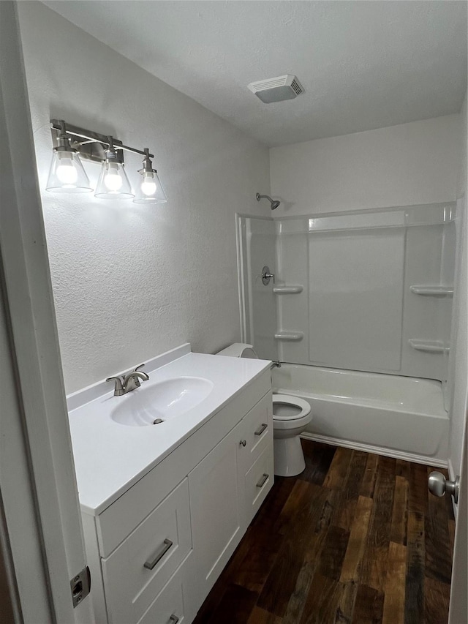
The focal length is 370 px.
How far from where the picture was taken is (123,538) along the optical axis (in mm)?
1025

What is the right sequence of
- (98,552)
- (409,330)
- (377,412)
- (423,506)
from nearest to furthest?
(98,552)
(423,506)
(377,412)
(409,330)

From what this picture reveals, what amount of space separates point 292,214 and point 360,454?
1.99 metres

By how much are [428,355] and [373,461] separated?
3.29 feet

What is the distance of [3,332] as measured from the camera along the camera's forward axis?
431 mm

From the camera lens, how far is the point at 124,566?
3.38 feet

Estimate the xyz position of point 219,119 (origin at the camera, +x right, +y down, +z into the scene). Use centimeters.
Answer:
(-9, -126, 242)

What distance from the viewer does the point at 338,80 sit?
1.97m

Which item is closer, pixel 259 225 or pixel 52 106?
pixel 52 106

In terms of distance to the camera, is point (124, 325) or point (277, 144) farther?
point (277, 144)

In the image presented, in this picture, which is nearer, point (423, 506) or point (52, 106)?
point (52, 106)

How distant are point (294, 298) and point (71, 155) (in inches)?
95.4

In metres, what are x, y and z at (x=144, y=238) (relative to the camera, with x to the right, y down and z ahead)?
(-0.44, -0.36, 1.83)

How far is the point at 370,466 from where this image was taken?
2.41m

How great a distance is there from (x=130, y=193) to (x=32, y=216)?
119 cm

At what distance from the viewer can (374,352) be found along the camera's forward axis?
10.3 ft

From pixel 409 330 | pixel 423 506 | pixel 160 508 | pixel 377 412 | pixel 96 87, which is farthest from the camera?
pixel 409 330

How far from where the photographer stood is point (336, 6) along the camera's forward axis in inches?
54.4

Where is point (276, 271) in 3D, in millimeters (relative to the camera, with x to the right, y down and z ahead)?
(390, -380, 3422)

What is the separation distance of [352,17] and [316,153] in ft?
5.37

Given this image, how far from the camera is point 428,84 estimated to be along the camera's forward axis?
206cm

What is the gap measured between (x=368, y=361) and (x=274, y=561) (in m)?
1.90

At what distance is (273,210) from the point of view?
328cm
